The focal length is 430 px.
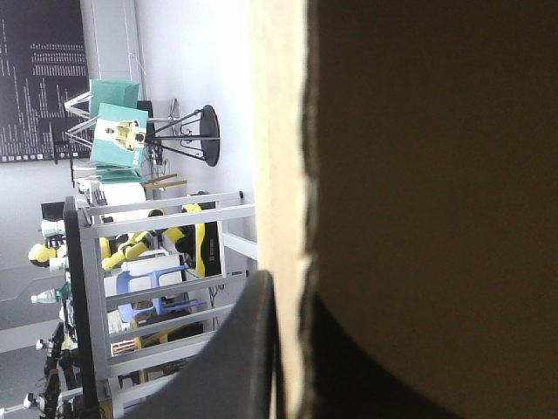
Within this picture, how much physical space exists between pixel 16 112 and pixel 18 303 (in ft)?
7.479

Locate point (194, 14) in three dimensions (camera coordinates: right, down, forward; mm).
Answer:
(-689, -1479, 3696)

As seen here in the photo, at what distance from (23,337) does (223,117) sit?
3.633 m

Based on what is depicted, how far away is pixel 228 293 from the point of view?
3.778 meters

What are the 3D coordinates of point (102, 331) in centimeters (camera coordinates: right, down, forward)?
(-69.5, 57.5, 174.6)

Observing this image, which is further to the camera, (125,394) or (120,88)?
(120,88)

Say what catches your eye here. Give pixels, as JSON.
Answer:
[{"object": "board", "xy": [279, 130]}]

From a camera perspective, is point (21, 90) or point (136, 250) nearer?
point (136, 250)

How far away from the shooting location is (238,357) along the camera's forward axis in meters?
0.075

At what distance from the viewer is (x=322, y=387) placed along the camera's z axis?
0.066 metres

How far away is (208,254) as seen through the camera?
11.771 ft

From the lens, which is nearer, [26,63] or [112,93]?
[112,93]

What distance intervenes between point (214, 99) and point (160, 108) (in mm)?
1652

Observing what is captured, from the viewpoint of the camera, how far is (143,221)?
1856 millimetres

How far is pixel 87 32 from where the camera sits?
549.1 centimetres

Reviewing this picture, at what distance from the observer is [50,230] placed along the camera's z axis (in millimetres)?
2588

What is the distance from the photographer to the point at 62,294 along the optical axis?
194.9 centimetres

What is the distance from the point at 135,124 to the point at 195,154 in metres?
0.893
